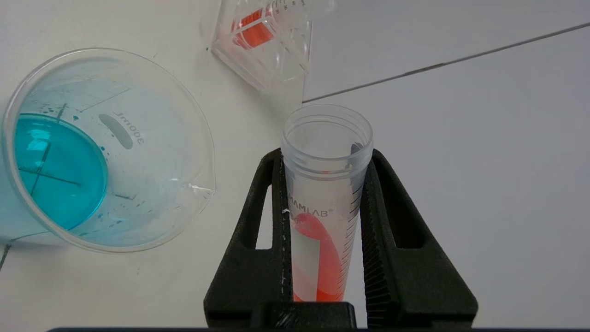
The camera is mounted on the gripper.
- Which of the two, the spot at (x=374, y=218) or the spot at (x=487, y=273), is further from the camera?
Options: the spot at (x=374, y=218) | the spot at (x=487, y=273)
- the spot at (x=487, y=273)
- please estimate depth for the spot at (x=556, y=36)
Options: 299 mm | 530 mm | 95 mm | 168 mm
- 299 mm
- For this image, determine the depth of the spot at (x=197, y=199).
Options: 142 mm | 229 mm
- 142 mm
- quick q: the spot at (x=365, y=90) under 600 mm from the cam?
Options: Yes | No
- Yes
- Which one's nearer, the spot at (x=302, y=15) or the spot at (x=301, y=158)?
Options: the spot at (x=301, y=158) | the spot at (x=302, y=15)
- the spot at (x=301, y=158)
